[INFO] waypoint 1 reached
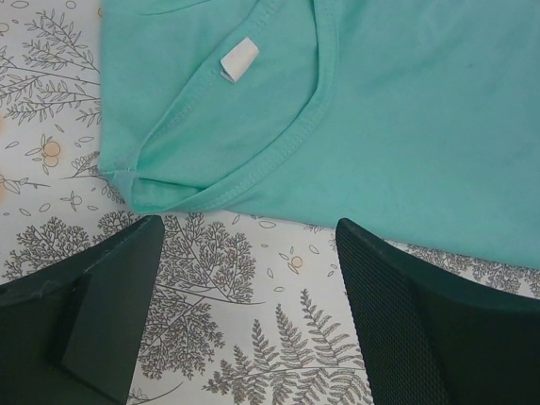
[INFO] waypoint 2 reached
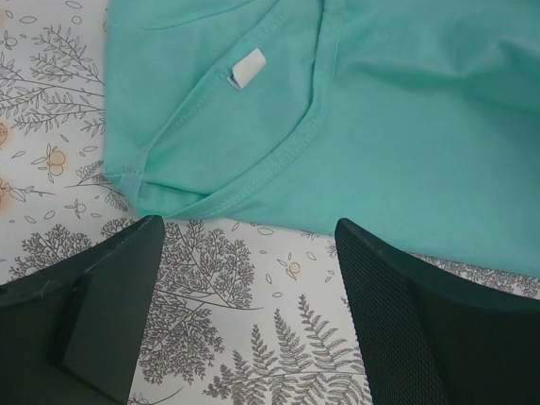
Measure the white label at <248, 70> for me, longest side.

3 centimeters

